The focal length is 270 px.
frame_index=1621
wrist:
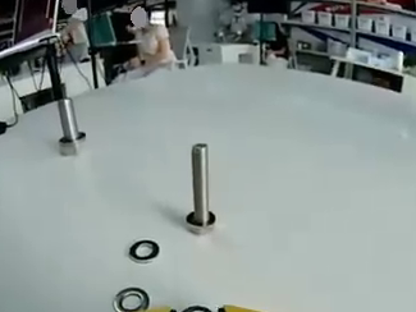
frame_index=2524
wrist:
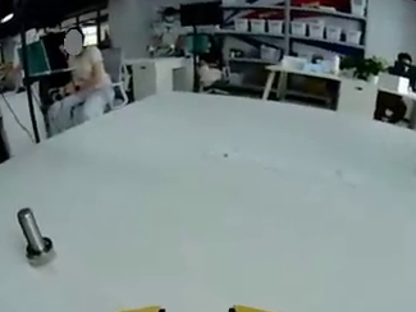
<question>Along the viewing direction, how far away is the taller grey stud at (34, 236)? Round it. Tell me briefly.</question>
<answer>It's about 24cm away.</answer>
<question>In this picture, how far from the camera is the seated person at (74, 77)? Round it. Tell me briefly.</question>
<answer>Depth: 209cm.</answer>
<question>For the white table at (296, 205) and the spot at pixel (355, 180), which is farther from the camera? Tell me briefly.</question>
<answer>That would be the spot at pixel (355, 180).</answer>
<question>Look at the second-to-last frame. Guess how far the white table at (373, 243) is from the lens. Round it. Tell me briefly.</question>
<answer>The white table at (373, 243) sits about 16cm away.</answer>
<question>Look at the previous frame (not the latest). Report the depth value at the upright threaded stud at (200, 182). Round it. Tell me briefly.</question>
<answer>16cm, roughly.</answer>
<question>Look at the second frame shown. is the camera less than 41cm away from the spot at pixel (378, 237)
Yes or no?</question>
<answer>yes</answer>
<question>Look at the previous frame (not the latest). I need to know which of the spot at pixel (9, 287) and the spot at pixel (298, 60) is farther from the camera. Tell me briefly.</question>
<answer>That's the spot at pixel (298, 60).</answer>
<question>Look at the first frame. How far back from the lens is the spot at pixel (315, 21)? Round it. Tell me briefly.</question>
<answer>381cm.</answer>
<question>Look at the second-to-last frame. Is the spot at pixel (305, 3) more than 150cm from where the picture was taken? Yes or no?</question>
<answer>yes</answer>
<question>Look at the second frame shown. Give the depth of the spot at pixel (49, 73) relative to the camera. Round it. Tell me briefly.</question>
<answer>Roughly 157cm.</answer>
